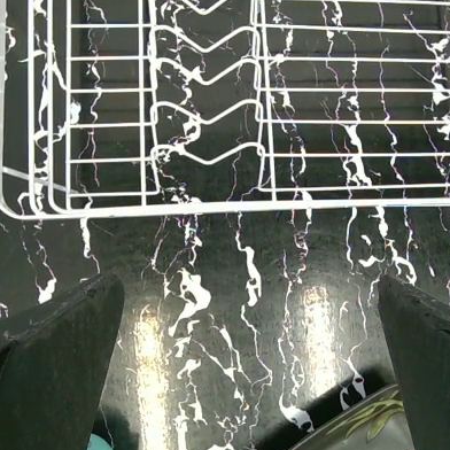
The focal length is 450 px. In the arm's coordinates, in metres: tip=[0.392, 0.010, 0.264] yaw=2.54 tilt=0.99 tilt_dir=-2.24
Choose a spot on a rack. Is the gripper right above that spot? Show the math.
Rack: at (199, 77)
Going straight down, the gripper lands at: (225, 278)
Gap right in the picture ≈ -0.027 m
Gap up in the picture ≈ 0.185 m
Picture right, in the arm's axes = (cos(yaw), sin(yaw)) = (cos(2.54), sin(2.54)) = (-0.824, 0.566)
Picture up, in the arm's axes = (-sin(yaw), cos(yaw)) = (-0.566, -0.824)
Move = gap right × picture right + gap up × picture up = -0.027 × (-0.824, 0.566) + 0.185 × (-0.566, -0.824) = (-0.082, -0.168) m
Goal = tip + move = (0.392, 0.010) + (-0.082, -0.168) = (0.310, -0.158) m
Length of the move = √((-0.082)² + (-0.168)²) = 0.187 m
Lined up (within 0.02 m)? 0.187 ≥ 0.02, so no
